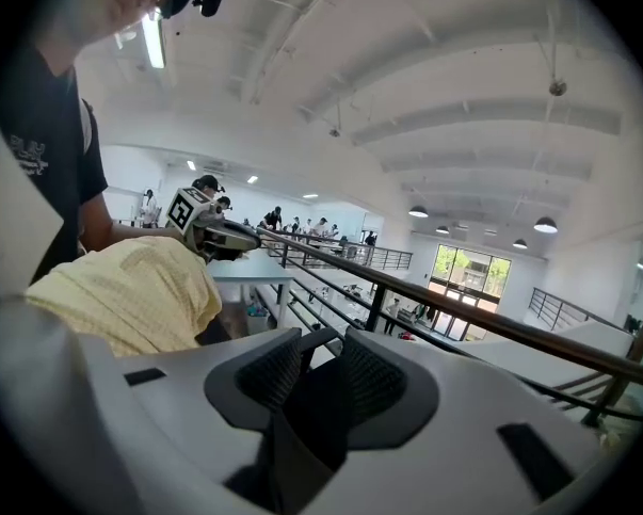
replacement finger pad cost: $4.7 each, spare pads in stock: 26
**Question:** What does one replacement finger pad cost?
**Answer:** One replacement finger pad costs $4.7.

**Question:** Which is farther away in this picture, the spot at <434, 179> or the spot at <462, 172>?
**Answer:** the spot at <434, 179>

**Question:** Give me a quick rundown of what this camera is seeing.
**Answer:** It's a fisheye view from an upper level of a big white indoor space with dark railings and hanging lamps. A person in a dark T-shirt is on the left next to a pale yellow cloth, with another gripper carrying a black-and-white marker nearby. More people are working at tables in the background, and tall glass doors are visible on the lower level.

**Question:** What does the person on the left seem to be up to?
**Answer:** Probably handling a yellow cloth with hand-held grippers.

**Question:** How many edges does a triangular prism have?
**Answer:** Nine edges.

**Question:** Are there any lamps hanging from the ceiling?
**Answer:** Yes, several dome-shaped lamps hang from the ceiling.

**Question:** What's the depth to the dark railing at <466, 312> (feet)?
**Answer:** roughly 1.9 feet

